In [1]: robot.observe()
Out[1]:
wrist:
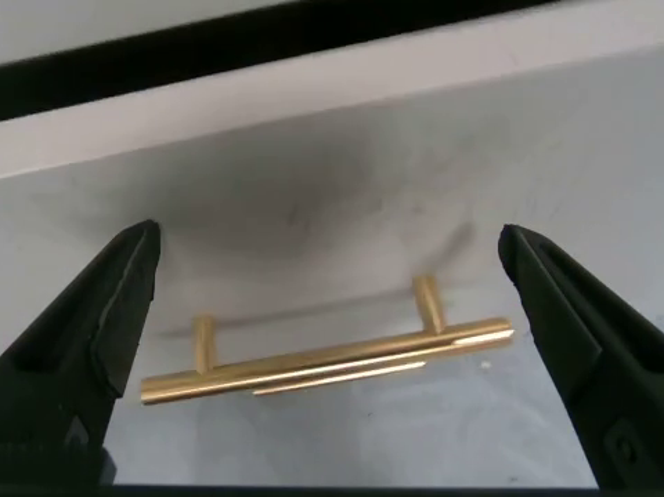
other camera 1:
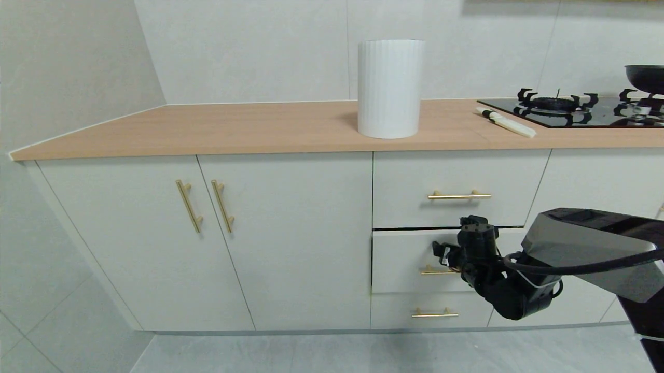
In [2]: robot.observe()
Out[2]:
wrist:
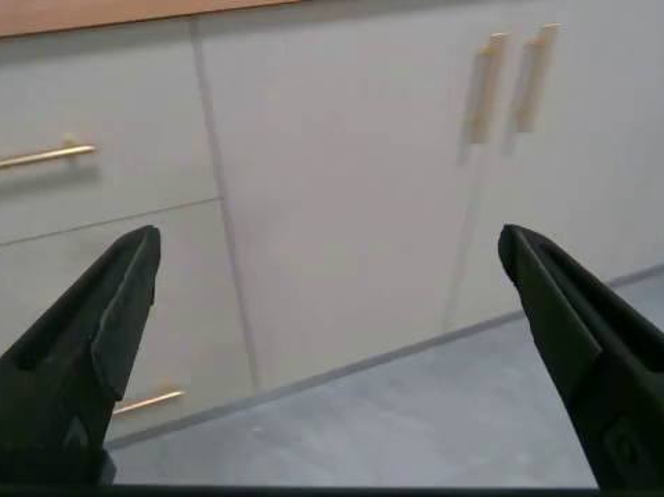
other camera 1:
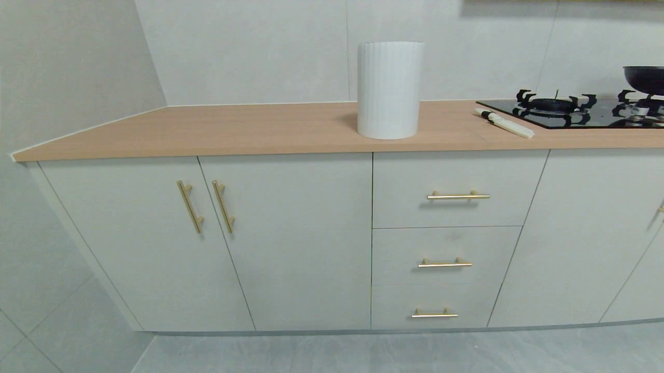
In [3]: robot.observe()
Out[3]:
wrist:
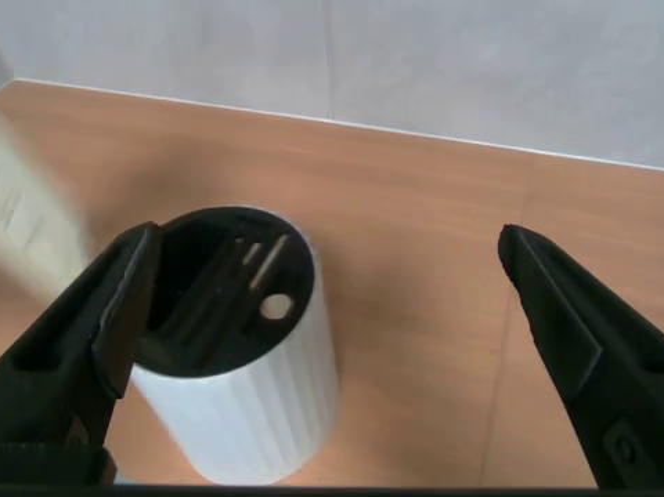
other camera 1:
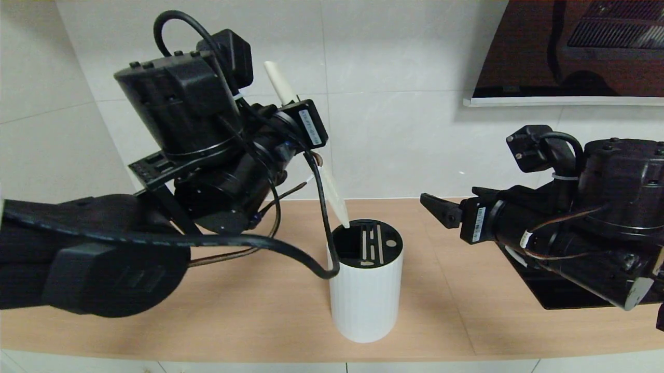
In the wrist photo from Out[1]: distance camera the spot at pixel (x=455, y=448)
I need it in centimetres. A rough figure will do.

Roughly 53 centimeters from the viewpoint.

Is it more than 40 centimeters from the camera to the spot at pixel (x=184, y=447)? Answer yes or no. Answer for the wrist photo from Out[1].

yes

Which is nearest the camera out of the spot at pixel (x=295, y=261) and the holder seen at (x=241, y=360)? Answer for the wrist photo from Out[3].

The holder seen at (x=241, y=360) is closer.

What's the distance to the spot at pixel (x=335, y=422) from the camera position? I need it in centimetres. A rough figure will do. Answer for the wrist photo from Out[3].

Roughly 40 centimeters.

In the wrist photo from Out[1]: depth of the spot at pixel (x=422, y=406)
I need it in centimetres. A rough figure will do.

About 54 centimeters from the camera.

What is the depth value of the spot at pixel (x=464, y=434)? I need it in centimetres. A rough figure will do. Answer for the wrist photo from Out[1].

Maybe 54 centimeters.

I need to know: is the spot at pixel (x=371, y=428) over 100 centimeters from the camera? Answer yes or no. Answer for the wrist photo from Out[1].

no

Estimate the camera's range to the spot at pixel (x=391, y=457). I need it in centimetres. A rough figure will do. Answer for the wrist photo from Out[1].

About 53 centimeters from the camera.

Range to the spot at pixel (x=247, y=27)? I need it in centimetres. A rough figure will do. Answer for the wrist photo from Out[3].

Roughly 64 centimeters from the viewpoint.

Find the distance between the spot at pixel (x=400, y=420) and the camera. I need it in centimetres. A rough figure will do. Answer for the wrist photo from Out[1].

54 centimeters, roughly.

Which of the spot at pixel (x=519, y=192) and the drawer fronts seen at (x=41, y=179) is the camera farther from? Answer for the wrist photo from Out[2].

The spot at pixel (x=519, y=192) is the more distant one.

